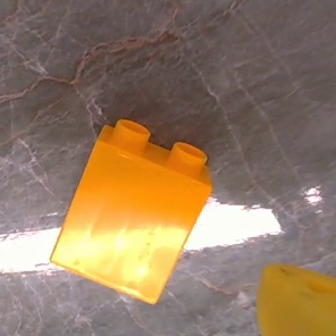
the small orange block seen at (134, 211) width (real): 3.1 centimeters.
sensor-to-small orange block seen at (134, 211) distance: 11.3 centimeters.
